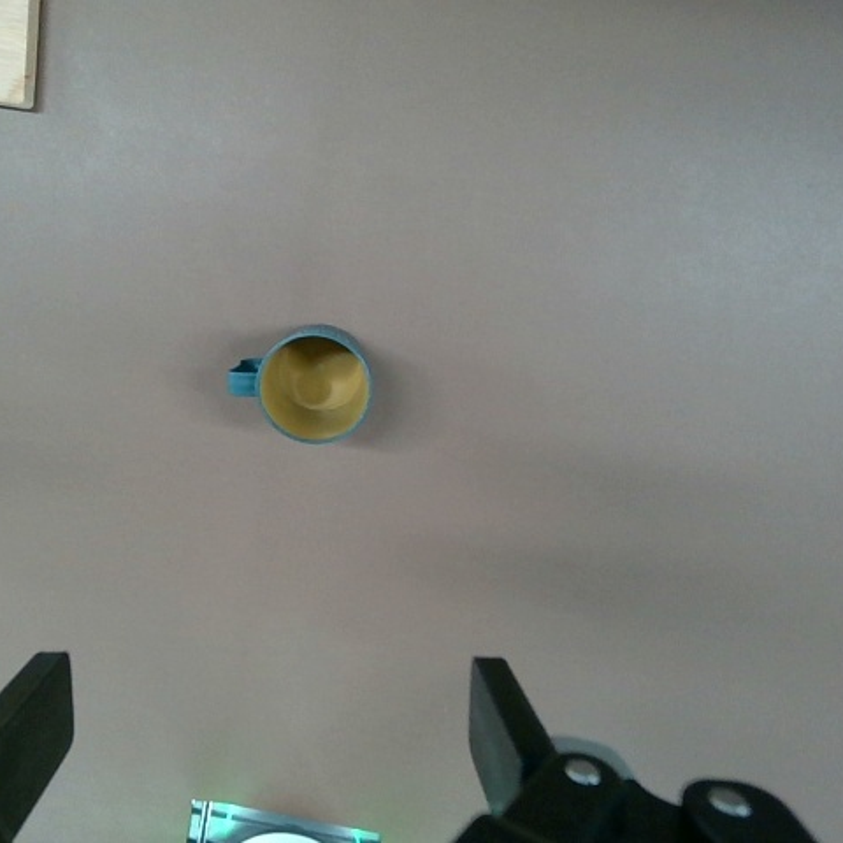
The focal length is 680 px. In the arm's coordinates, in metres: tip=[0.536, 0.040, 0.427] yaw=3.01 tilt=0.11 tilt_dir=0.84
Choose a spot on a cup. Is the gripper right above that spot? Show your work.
Cup: pixel (311, 385)
Spot straight below the gripper: (337, 390)
Gap right in the image: about -0.022 m
Gap up in the image: about 0.003 m
Image right, in the arm's axes = (cos(yaw), sin(yaw)) = (cos(3.01), sin(3.01)) = (-0.991, 0.131)
Image up, in the arm's axes = (-sin(yaw), cos(yaw)) = (-0.131, -0.991)
Move = gap right * image right + gap up * image up = -0.022 * (-0.991, 0.131) + 0.003 * (-0.131, -0.991) = (0.021, -0.006) m
Target = tip + move = (0.536, 0.040) + (0.021, -0.006) = (0.557, 0.034) m
Distance to move = sqrt(0.021^2 + (-0.006)^2) = 0.022 m
Lined up (within 0.02 m)? 0.022 >= 0.02, so no
